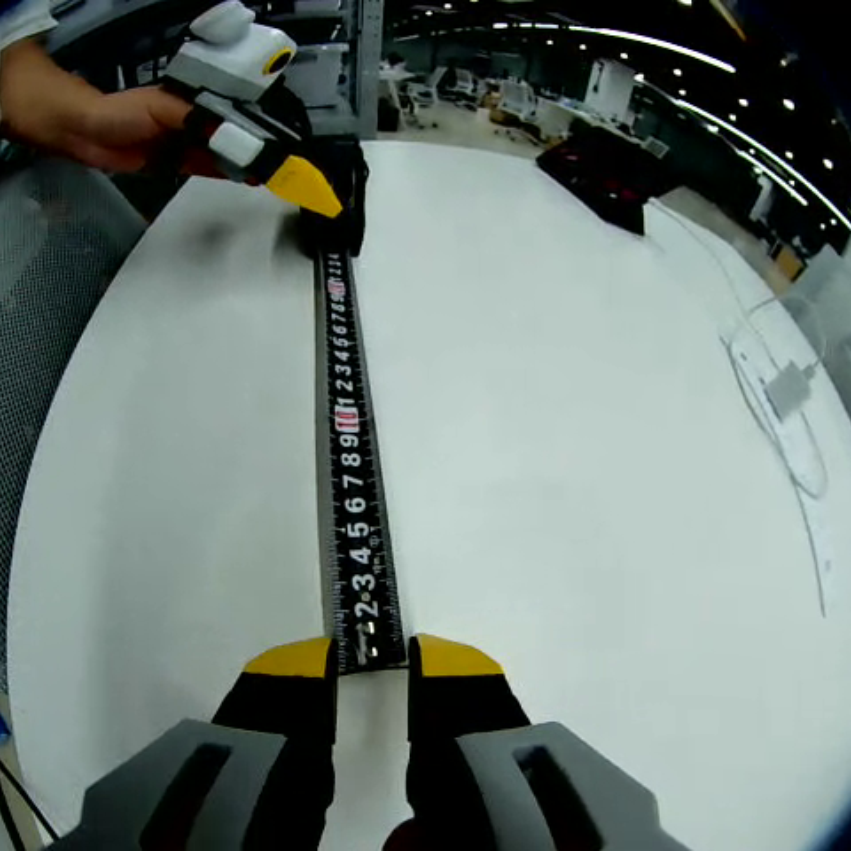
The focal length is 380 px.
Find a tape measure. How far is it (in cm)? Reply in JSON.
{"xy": [362, 612], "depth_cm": 11.8}
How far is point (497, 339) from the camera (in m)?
0.202
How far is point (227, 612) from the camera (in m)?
0.131
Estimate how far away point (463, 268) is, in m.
0.233
